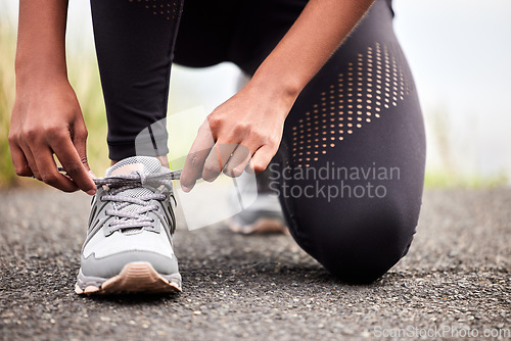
[request] I'm wondering how far the spot at pixel (342, 208) is from the running shoe near (131, 232).
a) 0.440 m
b) 0.235 m
[reply] b
[request] What's the z-distance of the running shoe near (131, 232) from the camera?
a) 1.487 m
b) 0.720 m
[reply] b
[request] Depth reading at the spot at pixel (397, 74)?
a) 0.870 m
b) 0.514 m
[reply] a
[request] Find the distance between the spot at pixel (401, 74) and the spot at pixel (397, 74).
[reply] 0.007 m.
[request] the depth at the spot at pixel (401, 74)?
a) 0.103 m
b) 0.428 m
c) 0.210 m
d) 0.874 m
[reply] d
[request] How far away does the spot at pixel (342, 208) sit from the point where this was shot?
a) 0.554 m
b) 0.812 m
[reply] b
[request] Compute the depth of the spot at pixel (140, 100) in camera coordinates.
a) 0.772 m
b) 0.095 m
c) 0.384 m
d) 0.191 m
[reply] a
